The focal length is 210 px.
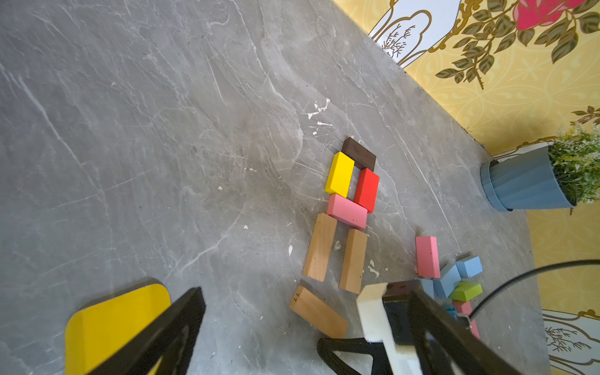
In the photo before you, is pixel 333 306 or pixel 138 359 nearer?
pixel 138 359

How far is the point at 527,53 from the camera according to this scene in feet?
1.438

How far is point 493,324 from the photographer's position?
42.0cm

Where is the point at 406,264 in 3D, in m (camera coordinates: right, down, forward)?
(0.171, 0.127, 0.345)

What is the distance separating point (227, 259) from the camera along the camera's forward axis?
0.219m

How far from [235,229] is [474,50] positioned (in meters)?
0.601

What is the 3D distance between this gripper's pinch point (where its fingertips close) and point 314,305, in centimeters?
16.6

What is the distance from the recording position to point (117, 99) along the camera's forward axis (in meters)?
0.207

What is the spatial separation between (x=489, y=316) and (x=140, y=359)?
0.590 meters

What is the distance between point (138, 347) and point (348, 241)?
0.857 feet

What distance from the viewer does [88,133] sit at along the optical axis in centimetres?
18.9

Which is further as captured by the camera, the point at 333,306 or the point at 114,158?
the point at 333,306

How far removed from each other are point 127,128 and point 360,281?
1.019ft

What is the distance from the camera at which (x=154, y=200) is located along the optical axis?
202mm

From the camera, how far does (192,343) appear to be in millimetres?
93

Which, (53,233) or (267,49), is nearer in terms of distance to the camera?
(53,233)

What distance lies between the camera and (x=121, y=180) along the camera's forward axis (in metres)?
0.193

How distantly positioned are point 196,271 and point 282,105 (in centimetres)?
22.0

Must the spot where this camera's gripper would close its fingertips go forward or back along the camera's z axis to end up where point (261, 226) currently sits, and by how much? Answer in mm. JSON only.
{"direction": "forward", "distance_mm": 149}

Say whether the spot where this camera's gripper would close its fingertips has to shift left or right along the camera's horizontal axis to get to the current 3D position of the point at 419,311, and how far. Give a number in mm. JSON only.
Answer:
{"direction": "right", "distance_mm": 48}

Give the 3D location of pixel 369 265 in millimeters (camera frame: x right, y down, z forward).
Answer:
(100, 116, 309)

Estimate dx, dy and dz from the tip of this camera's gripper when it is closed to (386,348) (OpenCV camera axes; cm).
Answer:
(6.5, 6.9, 6.5)

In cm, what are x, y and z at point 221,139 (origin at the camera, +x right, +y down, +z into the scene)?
(-9.4, -4.6, 24.6)

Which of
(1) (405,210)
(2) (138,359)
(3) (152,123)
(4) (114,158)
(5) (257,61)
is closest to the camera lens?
(2) (138,359)

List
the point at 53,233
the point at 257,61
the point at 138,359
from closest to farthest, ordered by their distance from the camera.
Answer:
the point at 138,359 → the point at 53,233 → the point at 257,61

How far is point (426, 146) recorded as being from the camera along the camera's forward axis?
1.513ft

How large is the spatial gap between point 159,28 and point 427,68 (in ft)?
1.835
